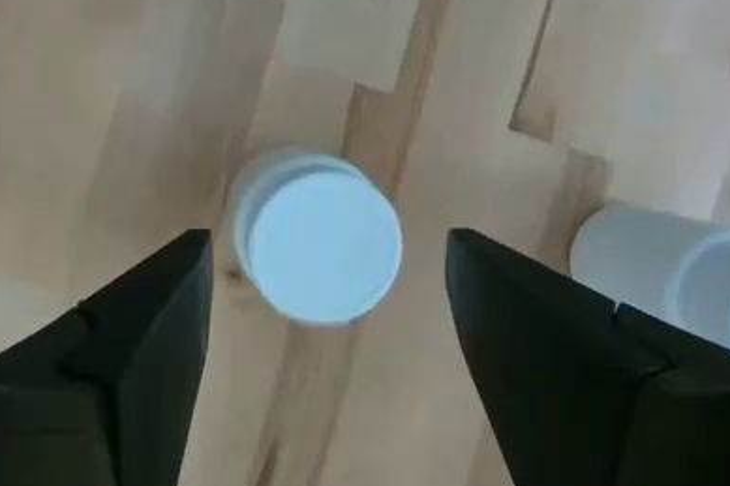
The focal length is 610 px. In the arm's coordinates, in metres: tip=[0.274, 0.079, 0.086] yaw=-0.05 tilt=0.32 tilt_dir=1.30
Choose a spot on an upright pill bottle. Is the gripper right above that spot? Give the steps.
Upright pill bottle: at (318, 239)
Where the gripper would land: (326, 235)
Gap right in the image ~ -0.002 m
Gap up in the image ~ -0.001 m
Image right, in the arm's axes = (cos(yaw), sin(yaw)) = (cos(-0.05), sin(-0.05)) = (0.999, -0.050)
Image up, in the arm's axes = (-sin(yaw), cos(yaw)) = (0.050, 0.999)
Move = gap right * image right + gap up * image up = -0.002 * (0.999, -0.050) + (-0.001) * (0.050, 0.999) = (-0.002, -0.001) m
New position = tip + move = (0.274, 0.079) + (-0.002, -0.001) = (0.272, 0.078) m
Distance to move = sqrt((-0.002)**2 + (-0.001)**2) = 0.002 m
Lined up (within 0.02 m)? 0.002 < 0.02, so yes
